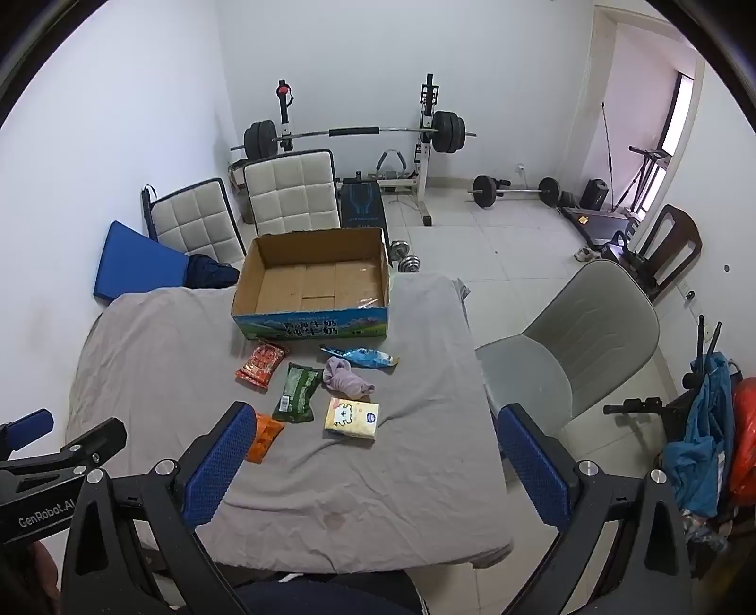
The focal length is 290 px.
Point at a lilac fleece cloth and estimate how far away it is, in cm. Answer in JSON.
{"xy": [339, 379], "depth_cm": 57.6}
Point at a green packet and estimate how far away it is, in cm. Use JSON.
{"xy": [292, 408], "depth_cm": 54.0}
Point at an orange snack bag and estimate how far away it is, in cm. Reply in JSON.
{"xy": [269, 428], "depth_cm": 51.8}
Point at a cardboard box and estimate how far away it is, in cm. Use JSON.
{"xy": [303, 283], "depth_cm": 75.6}
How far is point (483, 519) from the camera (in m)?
0.43
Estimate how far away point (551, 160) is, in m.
2.19
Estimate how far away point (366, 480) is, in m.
0.49
